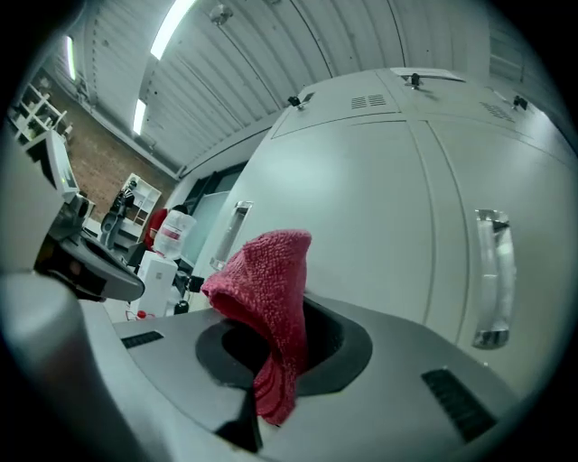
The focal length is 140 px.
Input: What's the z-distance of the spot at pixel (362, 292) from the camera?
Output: about 8.7 centimetres
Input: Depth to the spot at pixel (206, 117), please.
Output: about 168.0 centimetres
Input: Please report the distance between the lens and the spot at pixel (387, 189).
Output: about 10.8 centimetres
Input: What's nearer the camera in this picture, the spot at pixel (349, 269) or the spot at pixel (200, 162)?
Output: the spot at pixel (349, 269)
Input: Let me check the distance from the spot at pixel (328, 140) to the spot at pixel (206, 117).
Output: about 266.7 centimetres
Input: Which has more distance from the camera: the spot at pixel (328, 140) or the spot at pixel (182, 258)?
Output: the spot at pixel (182, 258)
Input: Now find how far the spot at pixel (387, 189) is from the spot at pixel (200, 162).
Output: about 354.7 centimetres
